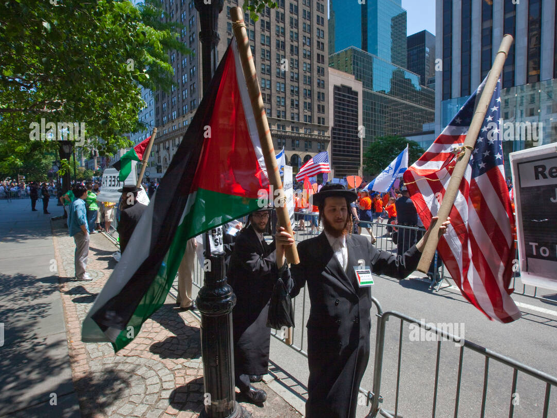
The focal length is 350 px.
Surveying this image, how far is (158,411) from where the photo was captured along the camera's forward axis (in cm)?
322

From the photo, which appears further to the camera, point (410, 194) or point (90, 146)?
point (90, 146)

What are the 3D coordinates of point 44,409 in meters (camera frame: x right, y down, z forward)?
(-2.15, 1.84, 3.19)

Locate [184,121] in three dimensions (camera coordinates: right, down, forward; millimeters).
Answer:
(-18462, -17151, 70590)

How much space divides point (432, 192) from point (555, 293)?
19.9ft

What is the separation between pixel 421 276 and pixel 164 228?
7375 mm

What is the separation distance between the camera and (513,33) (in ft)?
165

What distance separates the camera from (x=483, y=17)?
5285 cm

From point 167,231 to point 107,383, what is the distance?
237 cm

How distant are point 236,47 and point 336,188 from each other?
1277mm

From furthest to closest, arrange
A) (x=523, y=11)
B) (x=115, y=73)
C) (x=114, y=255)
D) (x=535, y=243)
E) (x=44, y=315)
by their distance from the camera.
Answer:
(x=523, y=11) > (x=114, y=255) > (x=115, y=73) > (x=44, y=315) > (x=535, y=243)

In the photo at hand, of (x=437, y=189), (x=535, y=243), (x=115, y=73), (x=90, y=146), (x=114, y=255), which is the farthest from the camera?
(x=90, y=146)

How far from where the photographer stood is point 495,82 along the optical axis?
2.25 meters

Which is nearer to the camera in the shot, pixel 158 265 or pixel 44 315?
pixel 158 265

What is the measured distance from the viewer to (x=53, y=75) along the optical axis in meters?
6.14

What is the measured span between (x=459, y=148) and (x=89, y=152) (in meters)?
17.1

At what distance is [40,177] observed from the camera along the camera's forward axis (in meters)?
65.0

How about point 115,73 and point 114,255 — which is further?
point 114,255

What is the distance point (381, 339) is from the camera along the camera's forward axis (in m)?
3.11

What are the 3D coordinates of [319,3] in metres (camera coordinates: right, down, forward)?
(9.03, -44.21, 77.74)

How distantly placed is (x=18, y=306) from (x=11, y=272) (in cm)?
289

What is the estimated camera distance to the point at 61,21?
17.8ft

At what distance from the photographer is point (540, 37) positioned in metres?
46.7
